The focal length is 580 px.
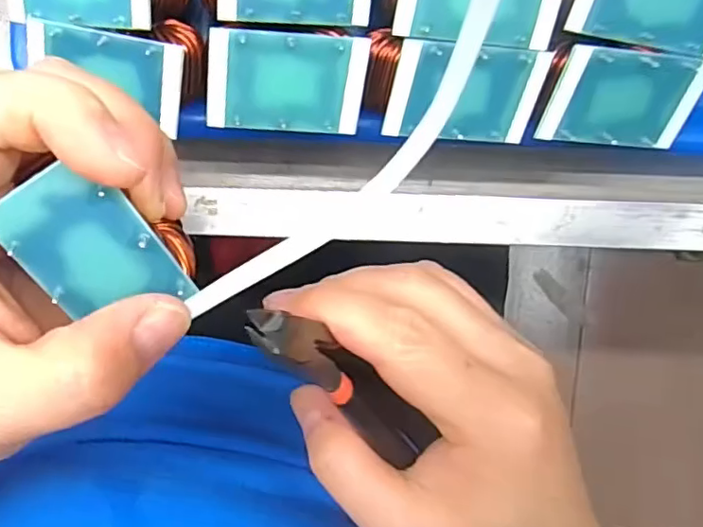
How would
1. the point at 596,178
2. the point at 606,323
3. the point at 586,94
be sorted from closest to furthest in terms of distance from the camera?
1. the point at 586,94
2. the point at 596,178
3. the point at 606,323

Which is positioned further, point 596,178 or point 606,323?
point 606,323

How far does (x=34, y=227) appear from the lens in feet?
0.40

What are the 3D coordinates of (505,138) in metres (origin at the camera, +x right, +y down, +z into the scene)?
(0.050, -0.042, 0.211)

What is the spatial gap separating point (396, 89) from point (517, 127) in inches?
1.82

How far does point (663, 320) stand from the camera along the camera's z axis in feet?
4.12

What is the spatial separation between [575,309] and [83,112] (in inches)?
41.65

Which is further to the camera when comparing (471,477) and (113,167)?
(471,477)

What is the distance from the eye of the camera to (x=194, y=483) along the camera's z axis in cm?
25.0

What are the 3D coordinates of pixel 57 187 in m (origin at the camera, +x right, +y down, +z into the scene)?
(-0.065, -0.017, 0.118)

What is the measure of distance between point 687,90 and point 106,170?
188mm

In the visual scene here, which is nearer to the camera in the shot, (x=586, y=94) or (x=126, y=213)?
(x=126, y=213)

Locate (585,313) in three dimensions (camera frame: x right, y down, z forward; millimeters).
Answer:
(377, 84, 1071)

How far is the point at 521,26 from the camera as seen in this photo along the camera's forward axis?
0.20 metres

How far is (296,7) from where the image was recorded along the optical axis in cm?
18.6

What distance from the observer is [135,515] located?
9.16 inches

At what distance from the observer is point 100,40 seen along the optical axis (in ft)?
0.55

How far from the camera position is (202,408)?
0.941ft

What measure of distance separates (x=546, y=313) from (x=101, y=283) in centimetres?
100.4

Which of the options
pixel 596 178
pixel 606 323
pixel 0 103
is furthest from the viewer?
pixel 606 323

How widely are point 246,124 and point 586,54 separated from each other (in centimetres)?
10.6

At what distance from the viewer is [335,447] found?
177mm
